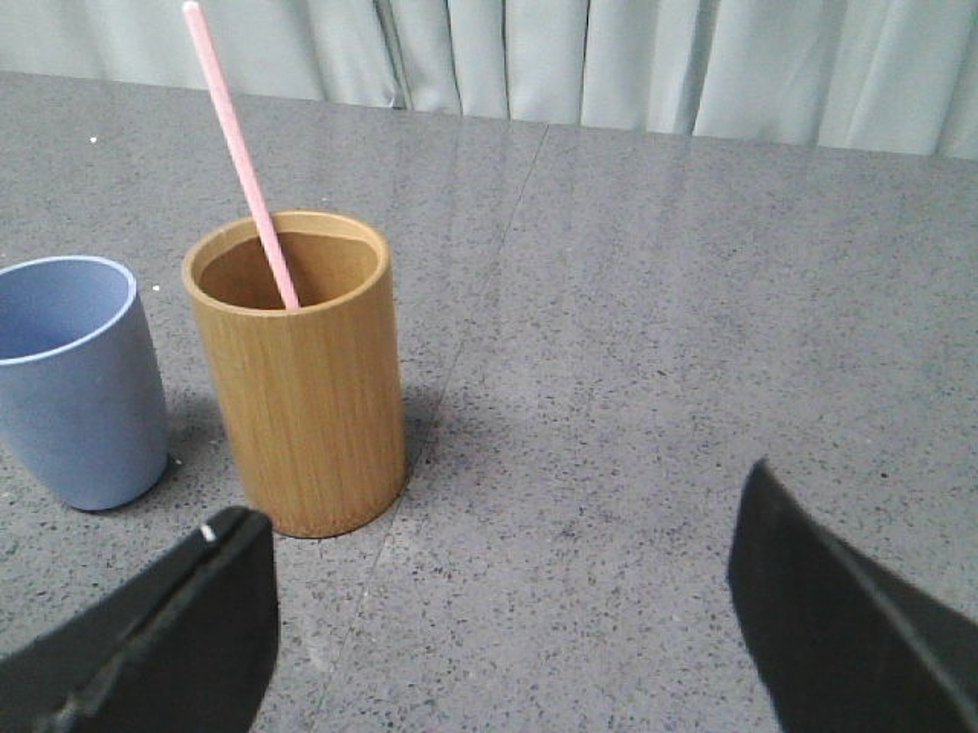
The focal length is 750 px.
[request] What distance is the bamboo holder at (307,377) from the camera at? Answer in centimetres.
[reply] 29.8 cm
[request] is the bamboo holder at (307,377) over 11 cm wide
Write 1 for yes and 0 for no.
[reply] 0
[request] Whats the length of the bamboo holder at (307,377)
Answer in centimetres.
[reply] 14.9 cm
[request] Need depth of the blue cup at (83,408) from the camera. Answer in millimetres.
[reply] 318 mm
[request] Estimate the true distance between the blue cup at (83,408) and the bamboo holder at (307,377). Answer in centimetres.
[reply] 10.1 cm
